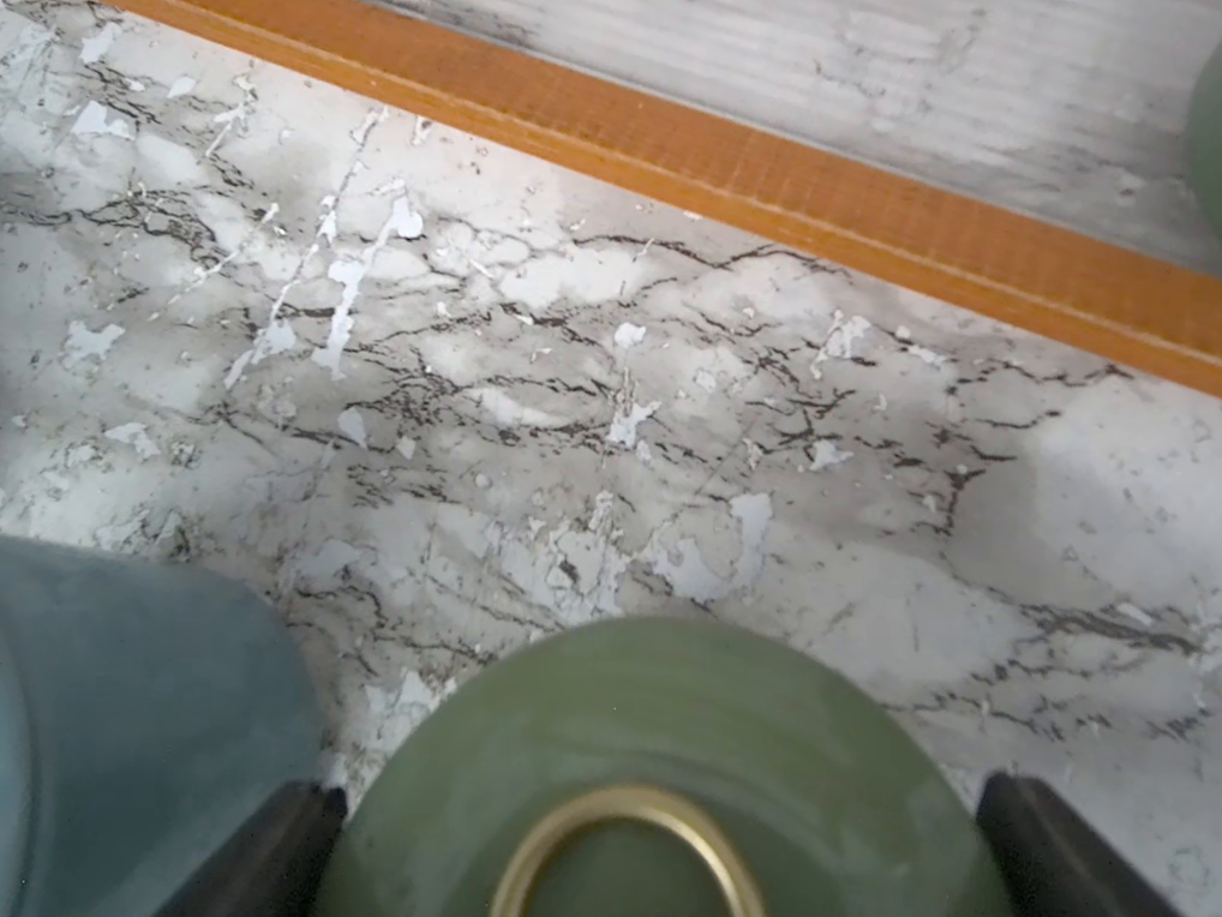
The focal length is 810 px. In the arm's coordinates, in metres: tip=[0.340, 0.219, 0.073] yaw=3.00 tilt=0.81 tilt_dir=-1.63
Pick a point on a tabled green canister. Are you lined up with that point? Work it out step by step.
Tabled green canister: at (654, 720)
Where the gripper would land if lowered vertically: (682, 841)
Error right in the image ~ -0.001 m
Error up in the image ~ 0.014 m
Image right, in the arm's axes = (cos(yaw), sin(yaw)) = (cos(3.00), sin(3.00)) = (-0.990, 0.141)
Image up, in the arm's axes = (-sin(yaw), cos(yaw)) = (-0.141, -0.990)
Move = error right * image right + error up * image up = -0.001 * (-0.990, 0.141) + 0.014 * (-0.141, -0.990) = (-0.001, -0.014) m
New position = tip + move = (0.340, 0.219) + (-0.001, -0.014) = (0.339, 0.205) m
Length of the move = sqrt((-0.001)**2 + (-0.014)**2) = 0.014 m
Lined up (within 0.02 m)? 0.014 < 0.02, so yes
